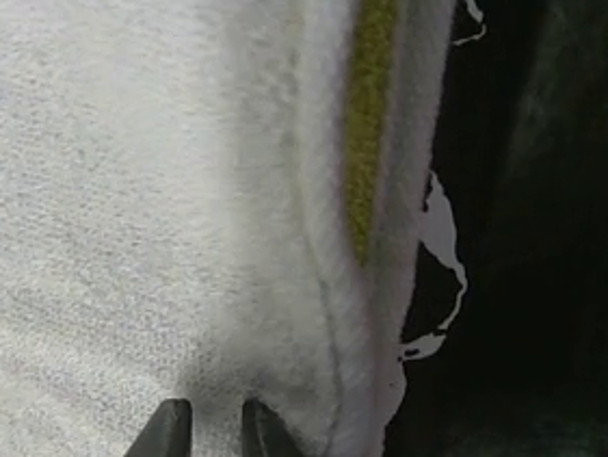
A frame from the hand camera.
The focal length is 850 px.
Operator: I'd like the distance from the camera to the surface at (535, 35).
Robot: 0.107 metres
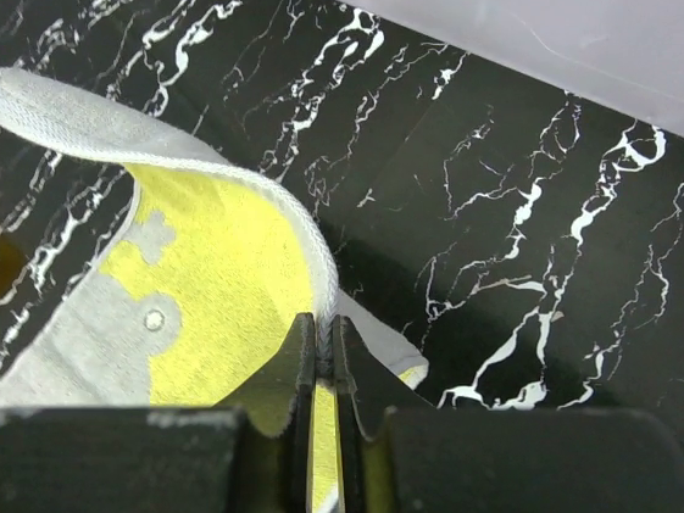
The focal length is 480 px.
Operator: I'd like the distance from the camera to the surface at (407, 172).
Robot: 0.329 metres
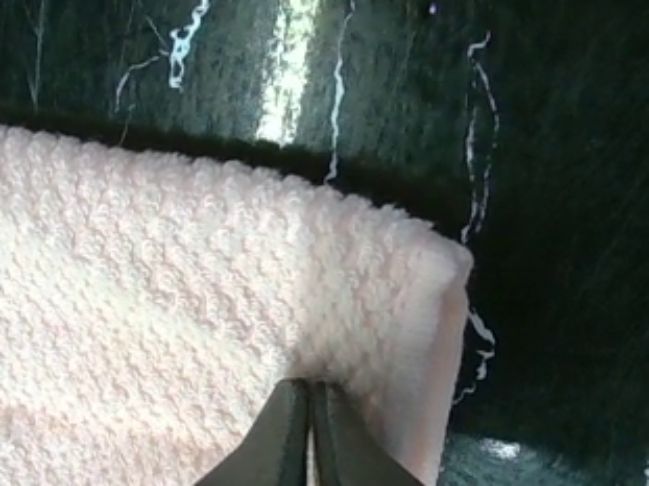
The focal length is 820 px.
Operator: I'd like the distance from the camera to the surface at (172, 343).
Robot: 0.151 metres
